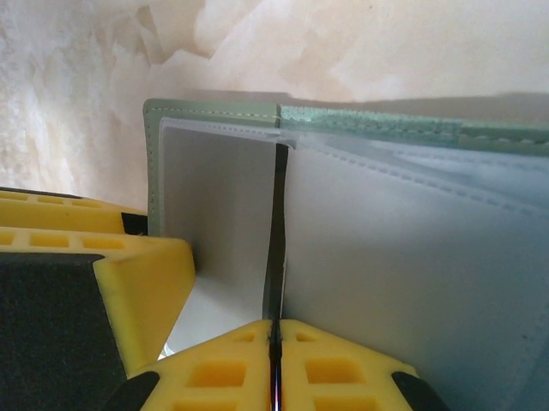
Let me know the depth of the point at (408, 292). 2.8 inches.
For my depth test, please say which of the point at (369, 16) and the point at (165, 264) is the farther object. The point at (165, 264).
Which is the more faraway one, the point at (239, 155) or the point at (93, 313)? The point at (239, 155).
What's the z-distance of the point at (240, 278) from the camera? 4.1 inches.
From where this photo was taken, how far away is the point at (335, 17)? 2.9 inches.
What is the true 3D distance from the point at (239, 155) to the point at (93, 313)? 2.1 inches.
How far is the point at (240, 278) to the point at (335, 17)? 2.9 inches.
